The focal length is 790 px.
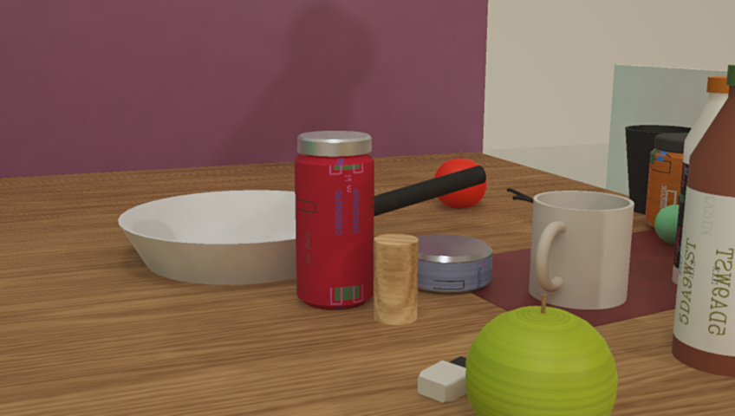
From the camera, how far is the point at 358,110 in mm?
1427

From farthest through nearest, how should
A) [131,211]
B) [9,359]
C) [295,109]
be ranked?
[295,109]
[131,211]
[9,359]

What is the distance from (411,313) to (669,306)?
0.22 m

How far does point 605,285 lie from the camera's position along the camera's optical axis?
65.4 centimetres

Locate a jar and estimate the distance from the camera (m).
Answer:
(334, 219), 0.631 m

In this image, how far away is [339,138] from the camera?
2.066 feet

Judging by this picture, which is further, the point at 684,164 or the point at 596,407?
the point at 684,164

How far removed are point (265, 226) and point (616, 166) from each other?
3.211 ft

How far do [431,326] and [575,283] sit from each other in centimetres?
13.1

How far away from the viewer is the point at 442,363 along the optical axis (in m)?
0.51

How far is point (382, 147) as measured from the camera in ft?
4.78

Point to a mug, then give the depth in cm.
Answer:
(581,249), 64.7 cm

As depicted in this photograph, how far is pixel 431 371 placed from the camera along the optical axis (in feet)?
1.65

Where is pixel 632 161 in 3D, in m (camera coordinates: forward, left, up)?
(1.002, -0.336, 0.059)

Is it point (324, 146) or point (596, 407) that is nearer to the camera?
point (596, 407)

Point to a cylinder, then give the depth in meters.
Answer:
(395, 279), 0.613 meters

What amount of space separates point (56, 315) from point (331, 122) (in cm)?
83.0

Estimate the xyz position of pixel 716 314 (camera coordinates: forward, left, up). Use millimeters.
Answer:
(526, -232, -71)

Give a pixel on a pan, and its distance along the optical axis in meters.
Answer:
(245, 225), 0.903 meters

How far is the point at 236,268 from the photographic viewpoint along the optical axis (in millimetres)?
706

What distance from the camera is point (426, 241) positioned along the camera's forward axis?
733 mm
